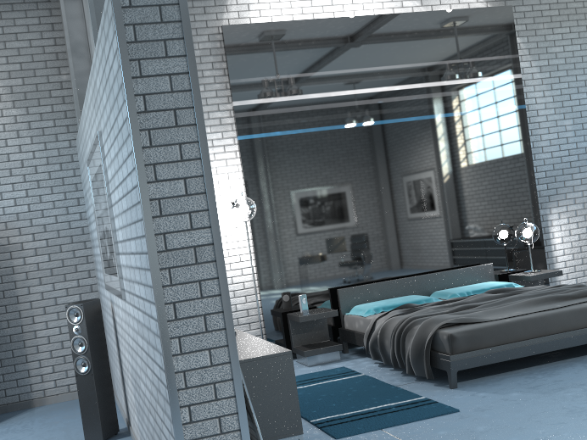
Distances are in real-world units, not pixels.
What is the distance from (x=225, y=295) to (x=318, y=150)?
4959 mm

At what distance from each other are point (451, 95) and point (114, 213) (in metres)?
5.13

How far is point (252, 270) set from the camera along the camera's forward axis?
287 inches

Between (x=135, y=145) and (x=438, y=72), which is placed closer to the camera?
(x=135, y=145)

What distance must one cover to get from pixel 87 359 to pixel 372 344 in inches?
103

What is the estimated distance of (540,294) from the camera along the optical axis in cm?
671

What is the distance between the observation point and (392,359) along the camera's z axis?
6.40m

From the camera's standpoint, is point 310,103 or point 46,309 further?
point 310,103

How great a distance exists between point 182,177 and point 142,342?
1.15 m

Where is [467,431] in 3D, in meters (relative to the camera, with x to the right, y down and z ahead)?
(1.06, 1.29, 4.62)

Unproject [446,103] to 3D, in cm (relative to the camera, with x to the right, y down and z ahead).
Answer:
(168, -128, 843)

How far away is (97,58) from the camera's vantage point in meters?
3.99

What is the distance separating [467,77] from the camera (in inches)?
336

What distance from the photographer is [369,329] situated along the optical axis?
698 centimetres

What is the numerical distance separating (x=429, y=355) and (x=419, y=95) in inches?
135

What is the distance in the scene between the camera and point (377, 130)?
8.16m

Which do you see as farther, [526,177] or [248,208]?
[526,177]

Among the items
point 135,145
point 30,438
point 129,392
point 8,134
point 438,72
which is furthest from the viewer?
point 438,72

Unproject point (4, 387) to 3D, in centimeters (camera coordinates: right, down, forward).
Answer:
(-276, 160, 700)

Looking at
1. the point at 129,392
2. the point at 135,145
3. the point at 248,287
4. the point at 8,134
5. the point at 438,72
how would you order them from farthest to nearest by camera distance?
the point at 438,72, the point at 248,287, the point at 8,134, the point at 129,392, the point at 135,145

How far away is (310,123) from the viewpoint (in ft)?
26.0

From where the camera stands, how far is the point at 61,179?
23.8ft

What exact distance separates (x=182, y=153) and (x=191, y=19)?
4999 mm
